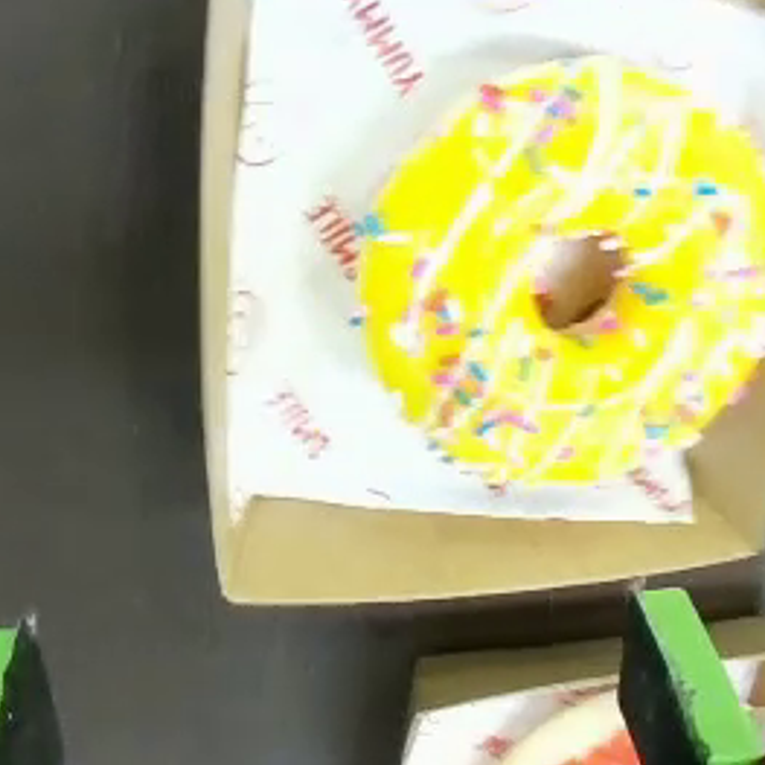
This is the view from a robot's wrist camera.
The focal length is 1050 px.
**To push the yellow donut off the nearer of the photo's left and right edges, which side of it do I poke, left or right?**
left

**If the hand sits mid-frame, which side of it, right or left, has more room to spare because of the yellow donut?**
left

